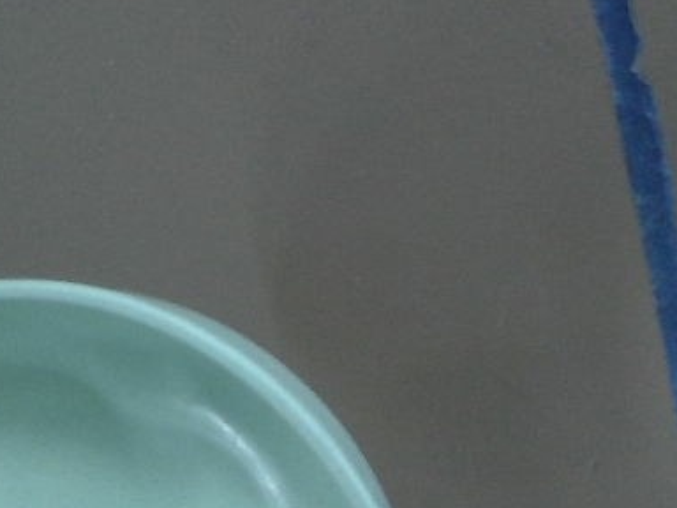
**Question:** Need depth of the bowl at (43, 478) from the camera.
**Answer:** approximately 20.9 cm

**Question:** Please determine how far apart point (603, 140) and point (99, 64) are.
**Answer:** approximately 14.8 cm

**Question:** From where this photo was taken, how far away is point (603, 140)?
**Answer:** approximately 21.3 cm

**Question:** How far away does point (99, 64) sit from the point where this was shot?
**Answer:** approximately 24.4 cm

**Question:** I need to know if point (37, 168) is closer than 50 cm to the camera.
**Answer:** yes

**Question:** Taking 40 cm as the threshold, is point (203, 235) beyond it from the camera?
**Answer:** no

